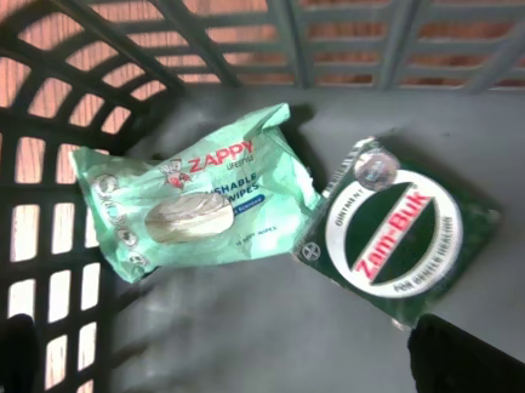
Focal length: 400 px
Facing the lens head-on, would the dark green Zam-Buk box at x=401, y=227 be off to your left or right? Left
Which border of the image, right or left, is farther from the dark green Zam-Buk box at x=401, y=227? Left
